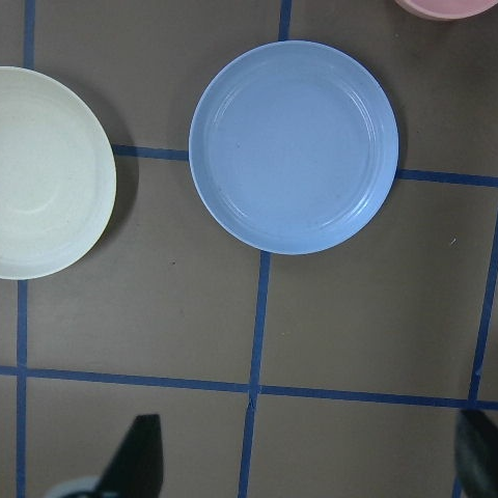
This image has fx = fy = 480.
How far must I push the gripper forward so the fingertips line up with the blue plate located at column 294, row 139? 33.6 centimetres
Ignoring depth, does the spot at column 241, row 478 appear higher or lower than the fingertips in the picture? lower
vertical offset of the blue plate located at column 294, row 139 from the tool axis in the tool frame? up: 13.0 centimetres
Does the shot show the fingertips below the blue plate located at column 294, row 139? yes
